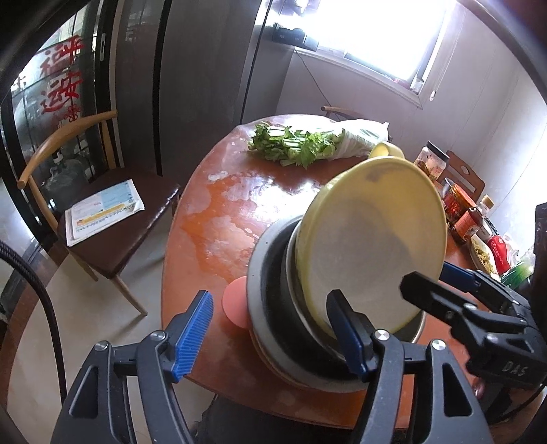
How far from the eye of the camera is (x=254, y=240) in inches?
9.19

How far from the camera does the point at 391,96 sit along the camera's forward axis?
3.120 feet

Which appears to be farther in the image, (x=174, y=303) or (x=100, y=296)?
(x=100, y=296)

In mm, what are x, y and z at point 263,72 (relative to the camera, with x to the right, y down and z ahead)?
(-37, -785, 761)

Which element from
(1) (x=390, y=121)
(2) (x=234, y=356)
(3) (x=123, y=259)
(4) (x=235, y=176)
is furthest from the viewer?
(1) (x=390, y=121)

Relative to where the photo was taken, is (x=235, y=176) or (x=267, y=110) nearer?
(x=235, y=176)

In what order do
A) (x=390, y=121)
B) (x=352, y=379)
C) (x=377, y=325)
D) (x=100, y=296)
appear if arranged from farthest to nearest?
(x=390, y=121) → (x=100, y=296) → (x=377, y=325) → (x=352, y=379)

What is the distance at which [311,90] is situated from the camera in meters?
1.10

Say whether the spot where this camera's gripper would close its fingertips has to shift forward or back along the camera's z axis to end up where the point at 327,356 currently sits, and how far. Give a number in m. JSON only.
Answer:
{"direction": "back", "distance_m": 0.027}

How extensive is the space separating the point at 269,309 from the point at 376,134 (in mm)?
556

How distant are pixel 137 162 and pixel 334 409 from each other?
158.0 centimetres

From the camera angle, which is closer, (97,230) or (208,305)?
(208,305)

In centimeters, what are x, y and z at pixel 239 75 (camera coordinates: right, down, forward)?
(-12.5, -63.6, 62.7)

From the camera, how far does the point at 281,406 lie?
0.435 ft

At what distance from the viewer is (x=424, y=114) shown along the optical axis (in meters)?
0.93

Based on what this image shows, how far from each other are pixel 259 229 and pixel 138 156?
1.34m

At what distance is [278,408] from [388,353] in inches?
4.94

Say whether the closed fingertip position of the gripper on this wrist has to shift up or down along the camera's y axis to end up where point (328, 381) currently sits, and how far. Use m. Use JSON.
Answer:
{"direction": "down", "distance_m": 0.049}

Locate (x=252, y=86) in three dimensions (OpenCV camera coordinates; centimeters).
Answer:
(-8.3, -68.5, 76.1)

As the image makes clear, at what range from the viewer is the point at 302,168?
36.1 centimetres

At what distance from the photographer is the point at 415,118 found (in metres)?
0.97

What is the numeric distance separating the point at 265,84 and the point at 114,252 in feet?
3.30

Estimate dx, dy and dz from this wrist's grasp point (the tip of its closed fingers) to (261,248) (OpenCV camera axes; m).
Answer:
(-0.006, -0.028, 0.004)

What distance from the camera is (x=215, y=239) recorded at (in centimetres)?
22.1

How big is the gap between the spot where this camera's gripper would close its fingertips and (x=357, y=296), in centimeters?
5.9

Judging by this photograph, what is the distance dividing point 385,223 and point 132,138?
4.845ft

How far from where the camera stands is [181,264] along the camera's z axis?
0.631 ft
